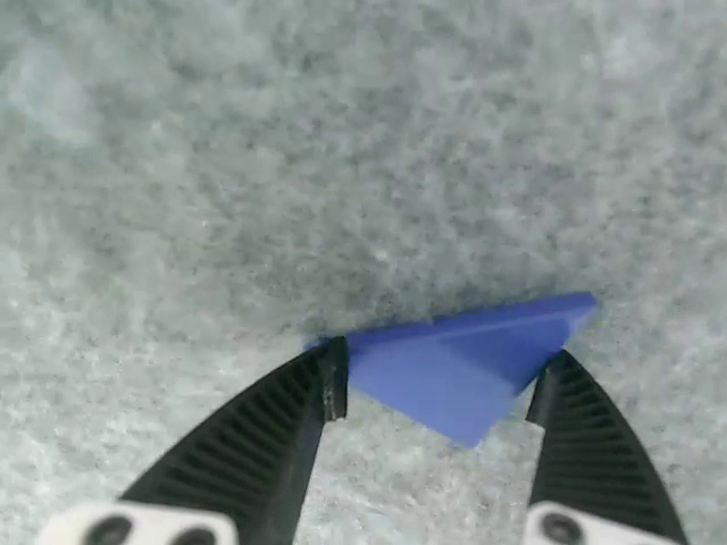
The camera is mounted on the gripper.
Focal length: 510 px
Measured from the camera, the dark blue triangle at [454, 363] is 11 centimeters away.
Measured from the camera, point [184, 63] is 10 centimeters away.
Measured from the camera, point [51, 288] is 12 centimeters away.
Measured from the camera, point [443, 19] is 9 centimeters away.
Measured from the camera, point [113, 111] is 10 centimeters away.
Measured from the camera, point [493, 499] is 15 centimeters away.
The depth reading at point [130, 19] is 10 centimeters.
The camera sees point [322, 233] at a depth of 11 centimeters.
